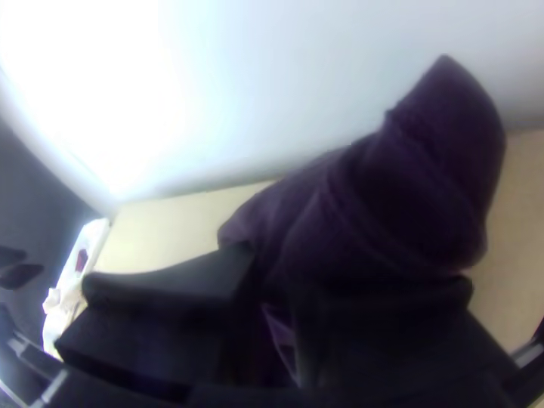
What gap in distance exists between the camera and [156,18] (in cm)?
32.5

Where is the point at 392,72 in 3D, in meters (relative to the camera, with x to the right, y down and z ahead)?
(0.181, -0.193, 0.320)

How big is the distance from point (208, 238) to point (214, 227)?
0.068 feet

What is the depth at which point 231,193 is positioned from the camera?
1.516 feet

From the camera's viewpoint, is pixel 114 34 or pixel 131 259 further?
pixel 131 259

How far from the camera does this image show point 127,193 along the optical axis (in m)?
0.935

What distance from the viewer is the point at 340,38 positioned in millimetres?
302

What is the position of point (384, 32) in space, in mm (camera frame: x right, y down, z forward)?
(155, -231, 275)

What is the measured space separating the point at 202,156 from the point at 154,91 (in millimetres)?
195

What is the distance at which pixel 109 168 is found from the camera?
2.688 ft

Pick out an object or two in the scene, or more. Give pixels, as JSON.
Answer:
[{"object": "dark cloth", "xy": [400, 189]}]

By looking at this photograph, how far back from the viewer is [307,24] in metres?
0.296

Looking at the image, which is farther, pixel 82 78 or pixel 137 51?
pixel 82 78

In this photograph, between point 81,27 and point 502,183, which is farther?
point 81,27

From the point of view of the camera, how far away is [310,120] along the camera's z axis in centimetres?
44.0

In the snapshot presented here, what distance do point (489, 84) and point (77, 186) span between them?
1.700m

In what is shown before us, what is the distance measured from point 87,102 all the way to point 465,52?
863 millimetres

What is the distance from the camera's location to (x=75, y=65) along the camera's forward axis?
1.451 feet
